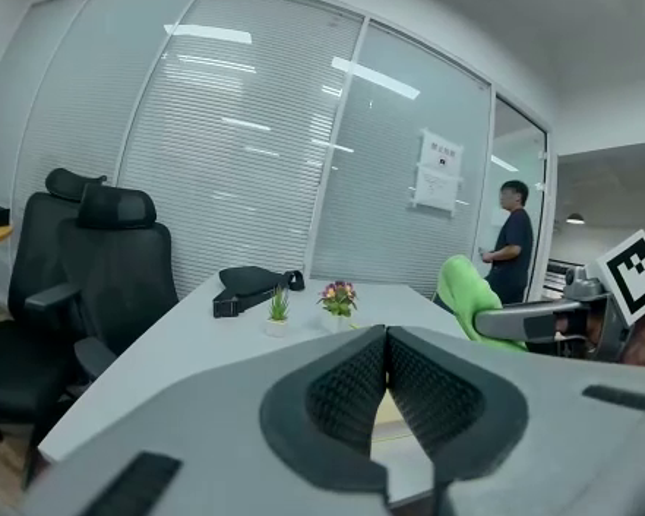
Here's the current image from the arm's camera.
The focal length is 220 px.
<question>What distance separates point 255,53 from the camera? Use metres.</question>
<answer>~0.893 m</answer>
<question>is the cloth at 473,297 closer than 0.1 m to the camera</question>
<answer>No</answer>
